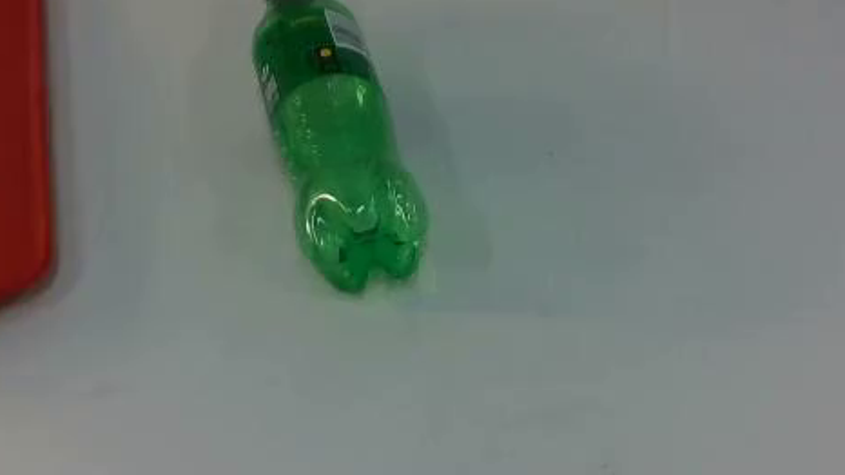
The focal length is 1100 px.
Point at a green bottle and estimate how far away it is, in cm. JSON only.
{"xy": [359, 213], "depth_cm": 48.7}
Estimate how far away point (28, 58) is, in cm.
65.3
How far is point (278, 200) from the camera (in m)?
0.565
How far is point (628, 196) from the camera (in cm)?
55.4
